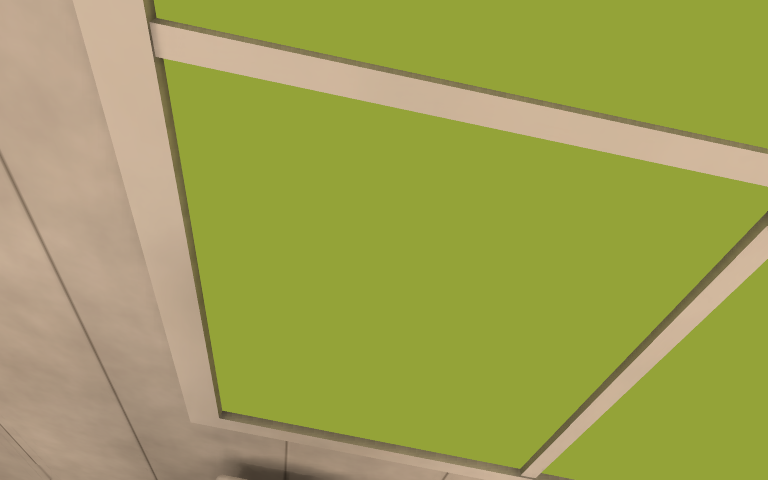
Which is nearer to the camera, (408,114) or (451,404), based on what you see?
(408,114)

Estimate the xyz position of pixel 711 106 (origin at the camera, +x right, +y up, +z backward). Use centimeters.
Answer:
(22.8, 9.3, -31.1)

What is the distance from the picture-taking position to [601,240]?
0.40 metres

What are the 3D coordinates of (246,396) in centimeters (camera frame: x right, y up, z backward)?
(-20.7, -23.5, -67.1)

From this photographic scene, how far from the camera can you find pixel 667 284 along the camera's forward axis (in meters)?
0.42

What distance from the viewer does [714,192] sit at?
354mm

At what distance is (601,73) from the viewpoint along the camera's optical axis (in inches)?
12.01

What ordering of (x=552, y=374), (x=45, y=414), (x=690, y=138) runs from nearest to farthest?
(x=690, y=138) < (x=552, y=374) < (x=45, y=414)

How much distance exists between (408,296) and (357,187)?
0.480ft

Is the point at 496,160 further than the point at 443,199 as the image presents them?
No

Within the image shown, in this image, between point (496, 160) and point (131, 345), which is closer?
point (496, 160)

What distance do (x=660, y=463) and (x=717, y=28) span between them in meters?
0.63

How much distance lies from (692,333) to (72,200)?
2.189 ft

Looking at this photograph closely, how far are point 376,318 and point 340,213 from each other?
153 millimetres

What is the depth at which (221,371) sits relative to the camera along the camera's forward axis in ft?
2.07

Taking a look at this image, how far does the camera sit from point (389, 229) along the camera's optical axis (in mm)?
420

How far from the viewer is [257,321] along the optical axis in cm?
54.2

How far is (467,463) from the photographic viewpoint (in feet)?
2.35

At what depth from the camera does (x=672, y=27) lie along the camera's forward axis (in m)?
0.28

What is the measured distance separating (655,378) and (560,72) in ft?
1.32

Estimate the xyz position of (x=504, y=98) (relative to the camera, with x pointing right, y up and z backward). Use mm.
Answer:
(85, 100, -314)

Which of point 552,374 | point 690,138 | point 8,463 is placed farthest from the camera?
point 8,463

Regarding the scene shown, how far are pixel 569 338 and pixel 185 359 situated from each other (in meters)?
0.48
